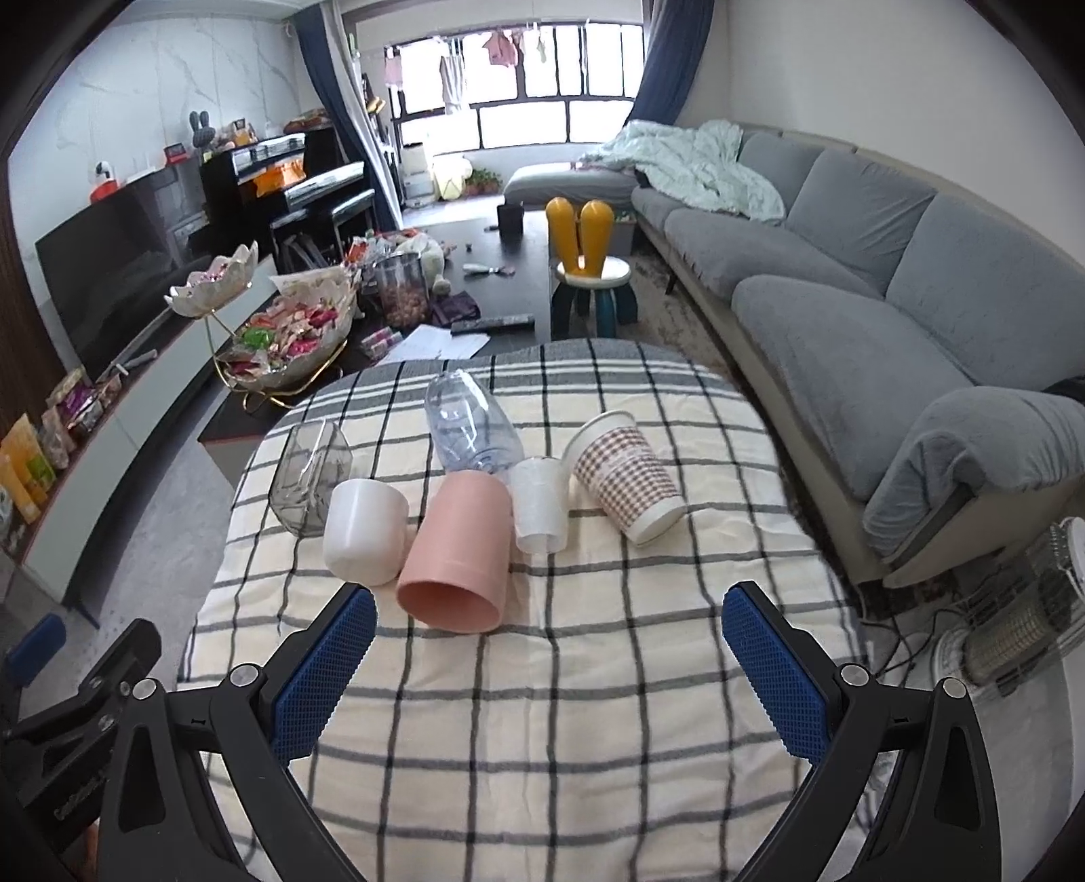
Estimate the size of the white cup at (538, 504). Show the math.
Real size ~ 7.5 cm
Endpoints: (538, 457), (538, 553)
Apparent size = 553 - 457 = 96 px
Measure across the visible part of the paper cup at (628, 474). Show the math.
Real size ~ 5.7 cm
Endpoints: (596, 499), (655, 455)
Apparent size = sqrt((655 - 596)**2 + (499 - 455)**2) = 74 px
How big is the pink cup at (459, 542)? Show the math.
Real size ~ 11.9 cm
Endpoints: (445, 630), (471, 471)
Apparent size = sqrt((471 - 445)**2 + (630 - 471)**2) = 161 px
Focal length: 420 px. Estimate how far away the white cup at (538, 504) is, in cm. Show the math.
Distance from the camera = focal length * real size / apparent size = 420 * 7.5 / 96 = 32.8 cm
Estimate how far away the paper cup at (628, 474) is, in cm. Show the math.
Distance from the camera = focal length * real size / apparent size = 420 * 5.7 / 74 = 32.4 cm
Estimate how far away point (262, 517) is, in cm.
35.9
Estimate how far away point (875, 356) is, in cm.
64.2
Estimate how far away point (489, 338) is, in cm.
71.8
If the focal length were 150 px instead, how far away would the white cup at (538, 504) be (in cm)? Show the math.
Distance from the camera = focal length * real size / apparent size = 150 * 7.5 / 96 = 11.7 cm
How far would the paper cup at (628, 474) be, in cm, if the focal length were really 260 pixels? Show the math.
Distance from the camera = focal length * real size / apparent size = 260 * 5.7 / 74 = 20.0 cm
